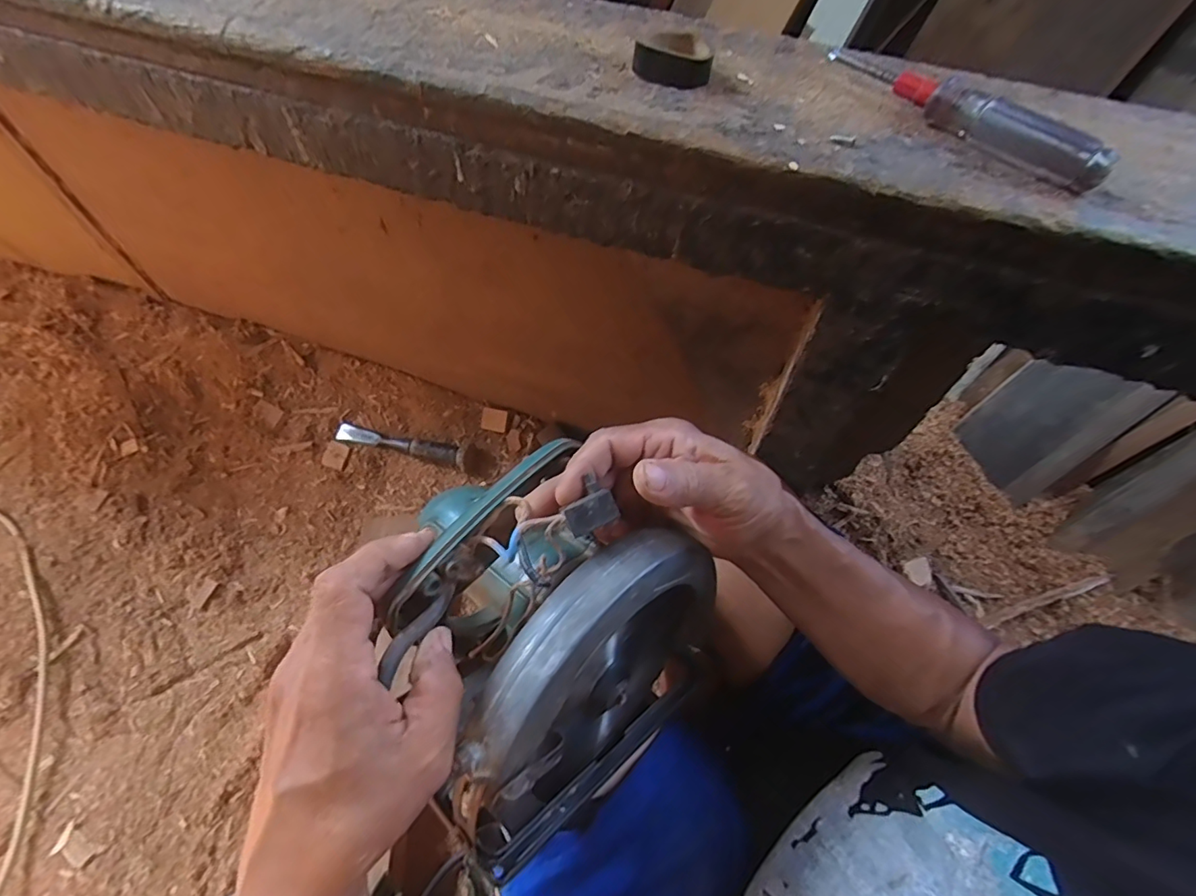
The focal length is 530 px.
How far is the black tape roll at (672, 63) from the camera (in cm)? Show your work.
Edges: (632, 60), (713, 60)
Real size across the view ≈ 5.4 cm
Size in pixels = 713 − 632 = 81 px
Distance from the camera = focal length × real size / size in pixels = 530 × 5.4 / 81 = 35.3 cm
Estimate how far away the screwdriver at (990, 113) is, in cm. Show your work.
Edges: (828, 52), (1107, 175)
Real size across the view ≈ 18.9 cm
Size in pixels = √((1107 − 828)² + (175 − 52)²) = 305 px
Distance from the camera = focal length × real size / size in pixels = 530 × 18.9 / 305 = 32.8 cm
